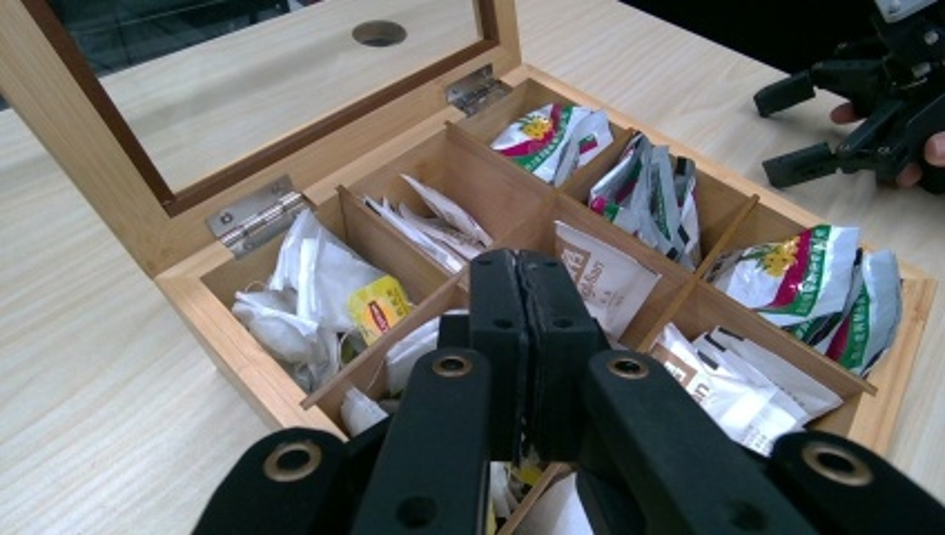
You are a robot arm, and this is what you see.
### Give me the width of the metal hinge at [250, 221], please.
~2.0 centimetres

